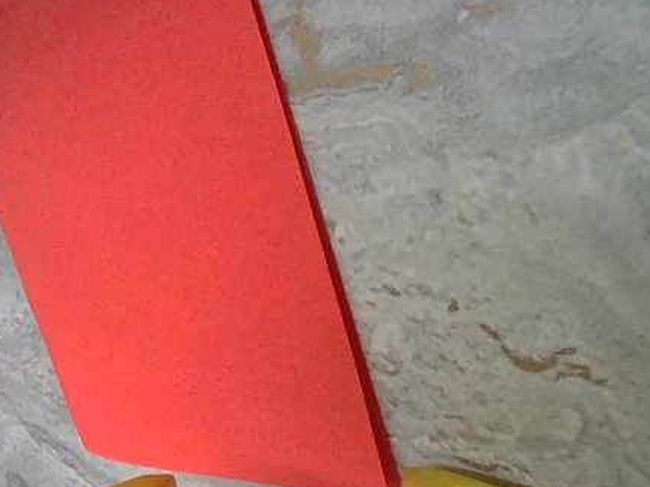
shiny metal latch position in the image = no shiny metal latch visible
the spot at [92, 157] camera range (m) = 0.12
